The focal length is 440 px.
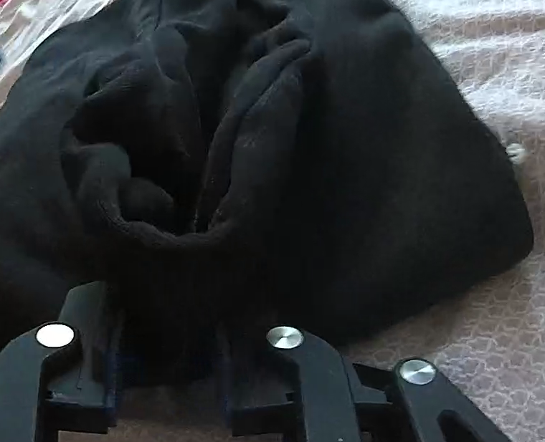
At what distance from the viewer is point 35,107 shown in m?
0.160

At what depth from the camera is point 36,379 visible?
0.206ft

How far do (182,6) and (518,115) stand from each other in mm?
132

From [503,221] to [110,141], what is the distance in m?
0.100

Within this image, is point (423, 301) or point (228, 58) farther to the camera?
point (228, 58)

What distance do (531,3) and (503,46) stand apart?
0.024m

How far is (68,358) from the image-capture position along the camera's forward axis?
0.073 meters

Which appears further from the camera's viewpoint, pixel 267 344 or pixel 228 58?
pixel 228 58

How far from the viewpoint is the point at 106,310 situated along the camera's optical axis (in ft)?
0.292

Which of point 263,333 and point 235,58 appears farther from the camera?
point 235,58

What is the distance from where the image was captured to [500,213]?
9.0cm

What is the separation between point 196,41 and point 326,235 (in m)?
0.075

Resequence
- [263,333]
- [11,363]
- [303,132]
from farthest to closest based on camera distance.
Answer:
[303,132], [263,333], [11,363]

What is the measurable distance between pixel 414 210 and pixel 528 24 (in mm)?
85

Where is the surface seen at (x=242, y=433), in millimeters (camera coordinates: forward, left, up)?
(73, 3, -39)

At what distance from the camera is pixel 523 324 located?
3.35 inches

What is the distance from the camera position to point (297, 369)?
7.7 centimetres

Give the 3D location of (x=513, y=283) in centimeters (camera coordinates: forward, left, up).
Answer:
(9.1, -5.6, -1.6)

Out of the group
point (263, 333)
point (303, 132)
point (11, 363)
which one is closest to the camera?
point (11, 363)

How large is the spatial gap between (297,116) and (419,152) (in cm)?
3.2

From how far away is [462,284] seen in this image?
0.095 m

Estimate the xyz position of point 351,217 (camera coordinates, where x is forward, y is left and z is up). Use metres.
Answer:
(0.105, -0.019, 0.000)

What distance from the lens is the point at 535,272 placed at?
8.9 centimetres
